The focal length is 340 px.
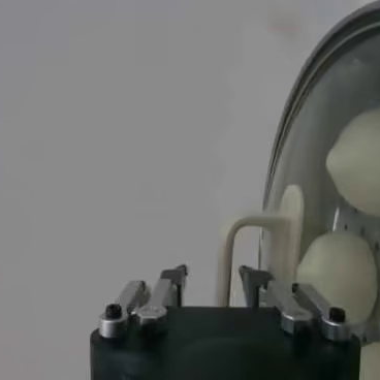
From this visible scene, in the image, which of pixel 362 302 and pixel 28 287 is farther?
pixel 28 287

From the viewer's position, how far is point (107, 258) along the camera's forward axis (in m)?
0.515

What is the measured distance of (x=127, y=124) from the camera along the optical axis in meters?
0.517

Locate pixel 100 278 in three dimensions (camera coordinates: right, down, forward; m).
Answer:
(-0.134, 0.132, 0.513)

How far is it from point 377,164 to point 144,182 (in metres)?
0.353

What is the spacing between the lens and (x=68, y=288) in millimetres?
511

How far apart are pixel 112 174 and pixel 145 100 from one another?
0.122m

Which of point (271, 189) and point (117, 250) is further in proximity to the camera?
point (117, 250)

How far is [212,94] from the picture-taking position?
1.718 ft

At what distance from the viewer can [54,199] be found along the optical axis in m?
0.514

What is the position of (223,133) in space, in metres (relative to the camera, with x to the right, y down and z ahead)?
(0.052, -0.087, 0.524)

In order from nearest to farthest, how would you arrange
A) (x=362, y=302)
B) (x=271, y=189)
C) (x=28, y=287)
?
(x=362, y=302) < (x=271, y=189) < (x=28, y=287)

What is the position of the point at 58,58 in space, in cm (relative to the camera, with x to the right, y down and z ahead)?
(-19.7, -19.7, 51.5)

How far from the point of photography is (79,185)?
0.515 meters

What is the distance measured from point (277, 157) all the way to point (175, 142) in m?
0.240

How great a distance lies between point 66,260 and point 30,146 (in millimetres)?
177

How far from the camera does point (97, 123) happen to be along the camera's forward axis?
1.691 ft

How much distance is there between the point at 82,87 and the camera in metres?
0.515

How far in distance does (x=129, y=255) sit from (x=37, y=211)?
0.497 feet

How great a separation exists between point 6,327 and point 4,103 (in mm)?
330

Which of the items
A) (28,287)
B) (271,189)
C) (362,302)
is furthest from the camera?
(28,287)

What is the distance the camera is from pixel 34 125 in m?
0.514

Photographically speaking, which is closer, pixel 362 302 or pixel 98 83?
pixel 362 302
